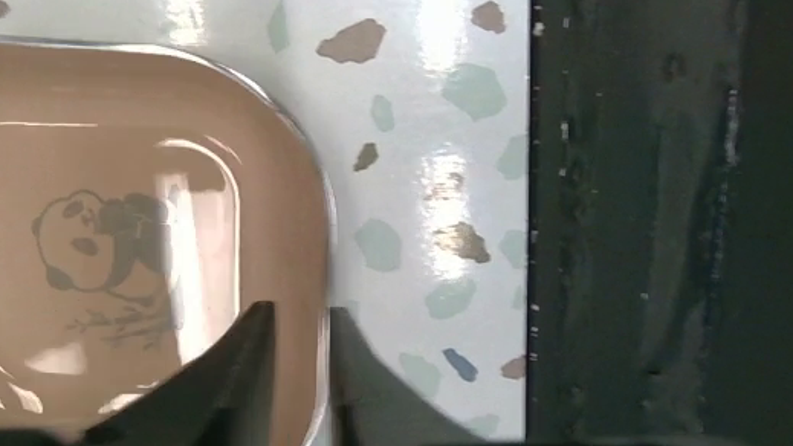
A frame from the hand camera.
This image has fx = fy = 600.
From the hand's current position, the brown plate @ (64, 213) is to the left.
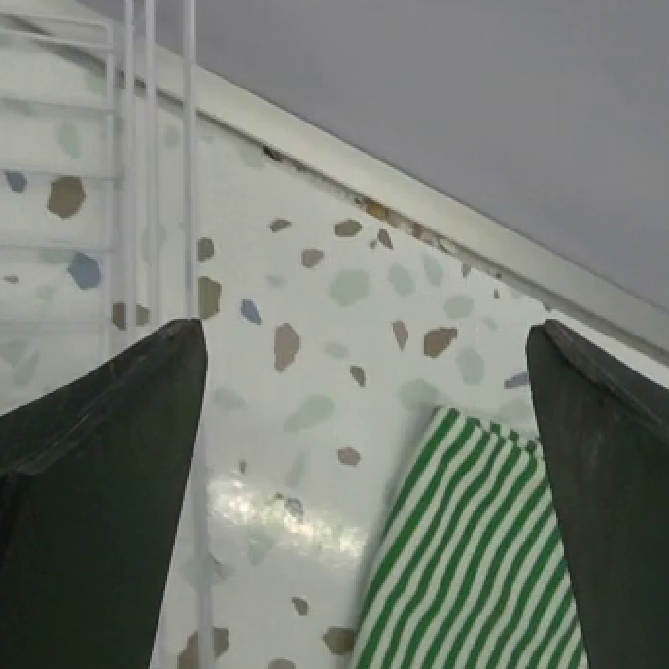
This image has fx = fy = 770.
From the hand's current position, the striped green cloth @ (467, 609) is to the right.
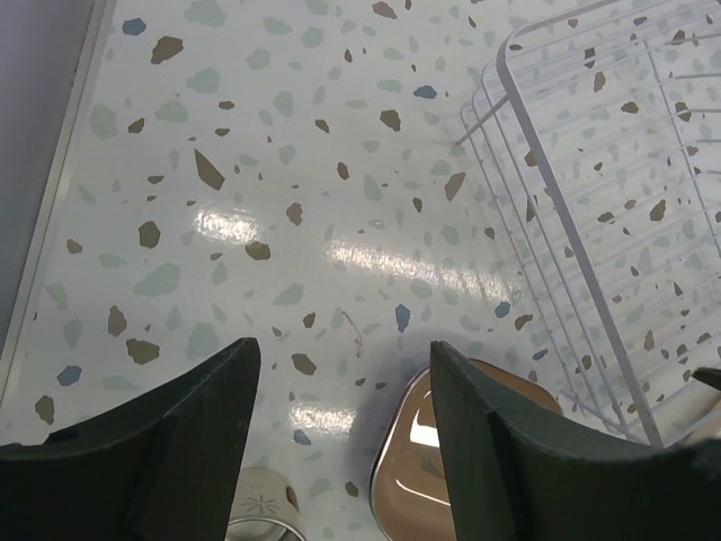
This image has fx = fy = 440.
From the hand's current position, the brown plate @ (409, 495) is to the right.
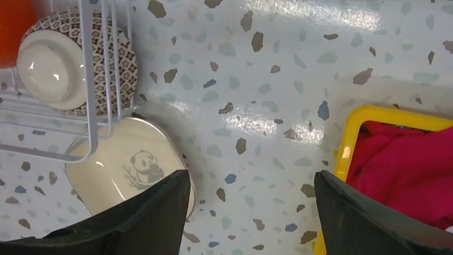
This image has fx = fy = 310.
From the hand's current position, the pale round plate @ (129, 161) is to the left.
